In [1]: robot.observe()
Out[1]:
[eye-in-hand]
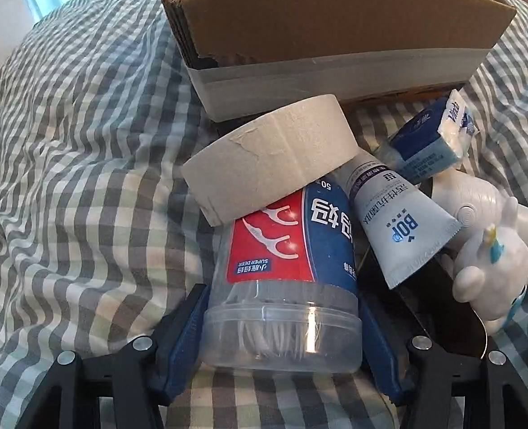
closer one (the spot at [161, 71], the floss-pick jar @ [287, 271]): floss-pick jar @ [287, 271]
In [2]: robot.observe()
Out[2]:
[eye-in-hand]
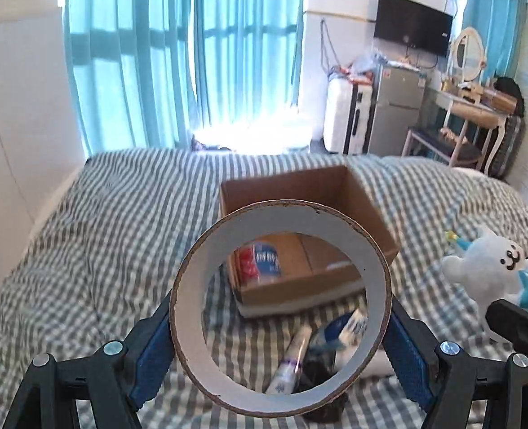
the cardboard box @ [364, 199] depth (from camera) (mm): 392
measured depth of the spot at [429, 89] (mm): 1833
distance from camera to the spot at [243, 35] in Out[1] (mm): 99
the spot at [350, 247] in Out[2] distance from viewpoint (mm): 111
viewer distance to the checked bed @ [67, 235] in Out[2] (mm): 452
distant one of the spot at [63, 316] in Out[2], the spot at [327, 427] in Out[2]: spot at [63, 316] in Out[2]
